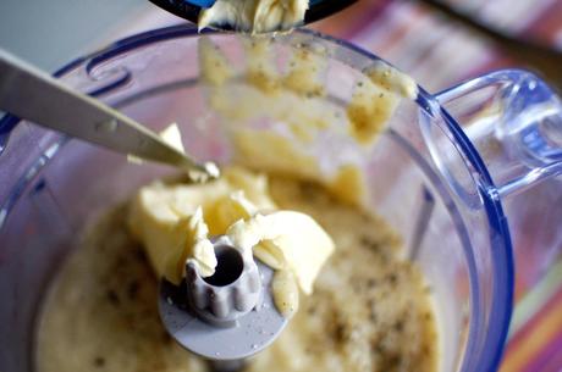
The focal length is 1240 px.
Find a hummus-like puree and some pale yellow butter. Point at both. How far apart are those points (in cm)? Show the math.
Hummus-like puree: pixel (315, 337), depth ≈ 45.0 cm
Pale yellow butter: pixel (233, 218), depth ≈ 42.9 cm
Offset across the image ≈ 5.2 cm
Depth offset = 45.0 - 42.9 = 2.1 cm
Distance = sqrt(offset across the image^2 + depth offset^2) = sqrt(5.2^2 + 2.1^2) = 5.6 cm
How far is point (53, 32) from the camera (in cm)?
55.1
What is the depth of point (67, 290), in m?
0.473
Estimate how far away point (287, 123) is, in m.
0.480
